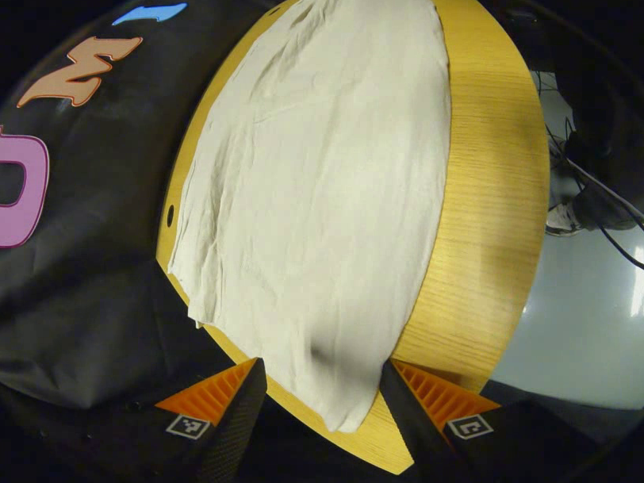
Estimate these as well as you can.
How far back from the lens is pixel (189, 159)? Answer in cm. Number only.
50.4
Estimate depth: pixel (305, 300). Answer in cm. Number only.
17.2
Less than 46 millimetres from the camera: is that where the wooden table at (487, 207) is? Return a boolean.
false
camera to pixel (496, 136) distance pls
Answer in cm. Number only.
9.6
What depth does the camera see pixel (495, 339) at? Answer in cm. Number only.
9.0
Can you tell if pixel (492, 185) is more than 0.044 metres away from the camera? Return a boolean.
true
